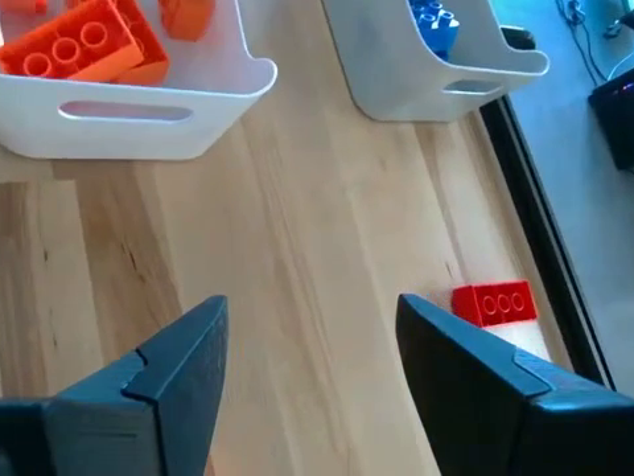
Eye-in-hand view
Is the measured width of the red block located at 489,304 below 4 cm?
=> Yes
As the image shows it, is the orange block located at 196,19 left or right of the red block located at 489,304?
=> Left
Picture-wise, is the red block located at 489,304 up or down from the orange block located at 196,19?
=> Down
